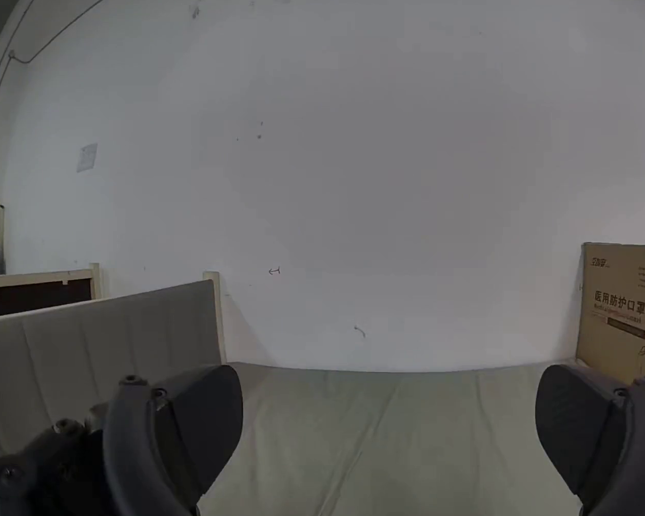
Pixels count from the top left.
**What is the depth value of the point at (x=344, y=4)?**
approx. 101.8 cm

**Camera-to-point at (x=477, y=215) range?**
approx. 95.1 cm

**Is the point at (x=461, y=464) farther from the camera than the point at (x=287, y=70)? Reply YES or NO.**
NO

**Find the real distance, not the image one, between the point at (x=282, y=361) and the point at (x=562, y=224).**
approx. 126.0 cm

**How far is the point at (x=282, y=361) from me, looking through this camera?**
approx. 116.3 cm

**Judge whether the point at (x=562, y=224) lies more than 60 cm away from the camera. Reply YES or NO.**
YES

